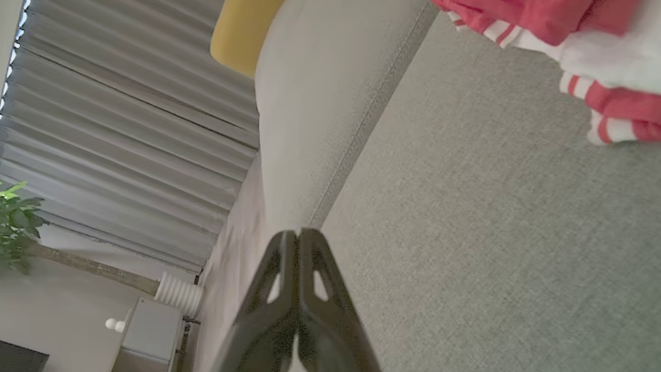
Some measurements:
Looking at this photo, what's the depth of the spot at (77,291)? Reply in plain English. Maybe 314 cm.
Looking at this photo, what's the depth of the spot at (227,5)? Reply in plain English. Maybe 263 cm.
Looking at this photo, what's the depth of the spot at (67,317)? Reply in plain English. Maybe 290 cm.
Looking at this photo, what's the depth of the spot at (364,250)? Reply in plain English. Maybe 32 cm.
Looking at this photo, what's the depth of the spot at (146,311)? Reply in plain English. Maybe 291 cm.
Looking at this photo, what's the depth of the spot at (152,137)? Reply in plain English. Maybe 361 cm.
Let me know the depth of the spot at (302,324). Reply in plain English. It's roughly 8 cm from the lens.
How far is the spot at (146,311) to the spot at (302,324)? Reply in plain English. They're about 320 cm apart.
